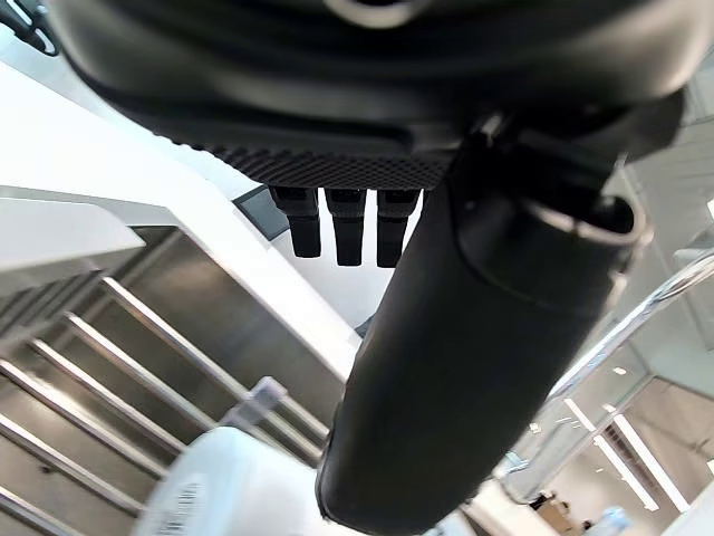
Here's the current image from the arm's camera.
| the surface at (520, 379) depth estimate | 0.06 m |
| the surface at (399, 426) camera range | 0.07 m |
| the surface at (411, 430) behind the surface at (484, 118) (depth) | 0.02 m |
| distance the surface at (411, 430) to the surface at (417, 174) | 0.05 m |
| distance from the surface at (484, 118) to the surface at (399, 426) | 0.06 m |
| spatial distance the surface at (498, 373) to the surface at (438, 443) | 0.02 m |
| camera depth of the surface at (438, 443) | 0.07 m |
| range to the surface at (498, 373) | 0.06 m |
